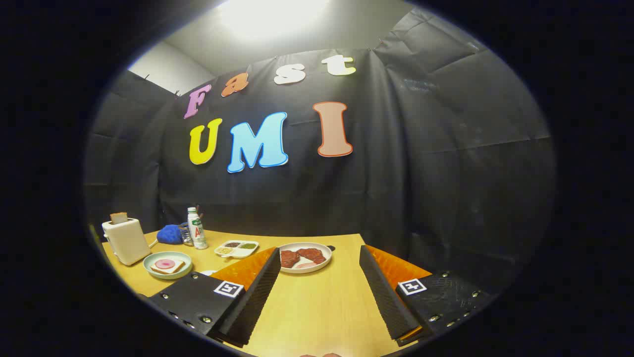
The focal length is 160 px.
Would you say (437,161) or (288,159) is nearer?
(437,161)

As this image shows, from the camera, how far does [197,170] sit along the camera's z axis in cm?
78.9

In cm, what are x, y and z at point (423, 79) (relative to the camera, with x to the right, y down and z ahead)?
(46.7, -56.0, 47.1)

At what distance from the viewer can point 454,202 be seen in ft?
1.66

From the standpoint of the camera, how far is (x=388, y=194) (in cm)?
60.7

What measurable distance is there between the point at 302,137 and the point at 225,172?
1.498 feet

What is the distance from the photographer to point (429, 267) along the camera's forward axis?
21.33 inches

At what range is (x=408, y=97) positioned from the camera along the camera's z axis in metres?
0.51

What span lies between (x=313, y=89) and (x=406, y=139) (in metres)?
0.50

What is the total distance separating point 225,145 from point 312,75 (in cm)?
62.7

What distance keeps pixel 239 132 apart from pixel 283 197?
18.30 inches

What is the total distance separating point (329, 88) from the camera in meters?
0.63

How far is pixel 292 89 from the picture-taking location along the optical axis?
26.00 inches

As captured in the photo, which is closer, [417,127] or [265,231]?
[417,127]

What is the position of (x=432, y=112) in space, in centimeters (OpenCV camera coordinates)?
(45.5, -34.6, 49.2)

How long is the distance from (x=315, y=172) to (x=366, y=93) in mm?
470

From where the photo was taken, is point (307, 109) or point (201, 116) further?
point (201, 116)

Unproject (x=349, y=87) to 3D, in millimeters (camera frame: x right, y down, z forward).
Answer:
(127, -515, 613)

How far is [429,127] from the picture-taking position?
0.50 meters

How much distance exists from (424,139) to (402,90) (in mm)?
262

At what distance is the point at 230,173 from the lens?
73.6 cm

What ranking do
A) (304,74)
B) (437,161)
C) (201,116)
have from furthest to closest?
(201,116), (304,74), (437,161)

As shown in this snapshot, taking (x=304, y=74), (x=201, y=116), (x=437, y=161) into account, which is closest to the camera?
(x=437, y=161)
